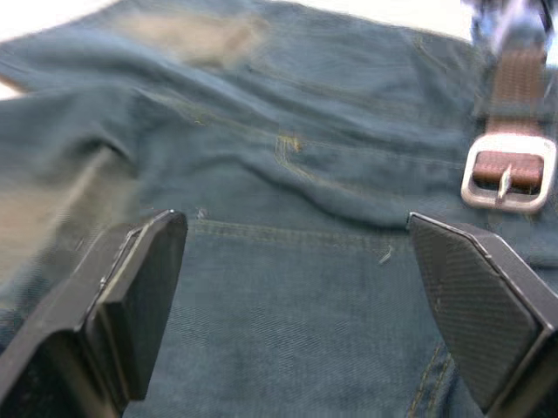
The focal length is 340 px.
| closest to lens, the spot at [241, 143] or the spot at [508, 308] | The spot at [508, 308] |
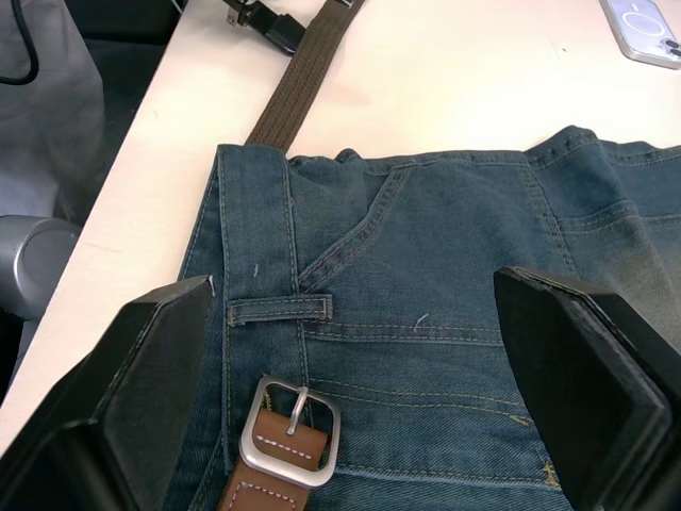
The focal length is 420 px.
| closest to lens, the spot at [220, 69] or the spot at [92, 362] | The spot at [92, 362] |
